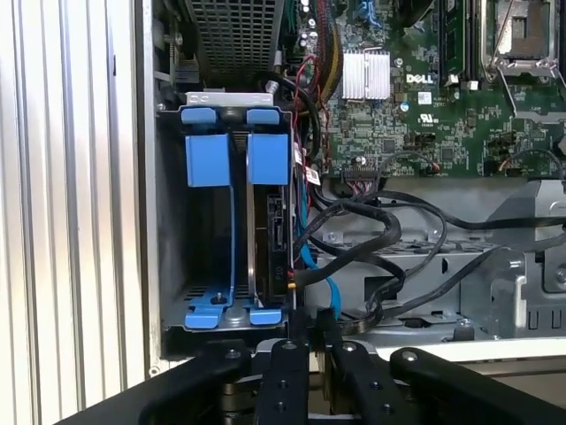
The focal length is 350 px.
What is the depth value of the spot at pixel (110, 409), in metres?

0.078

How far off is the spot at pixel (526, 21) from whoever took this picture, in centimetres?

34.1

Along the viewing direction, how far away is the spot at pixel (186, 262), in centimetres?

24.9

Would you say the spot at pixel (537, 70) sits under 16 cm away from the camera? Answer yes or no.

No

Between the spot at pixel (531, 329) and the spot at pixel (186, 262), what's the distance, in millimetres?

262

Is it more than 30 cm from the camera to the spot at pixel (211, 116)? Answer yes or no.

No

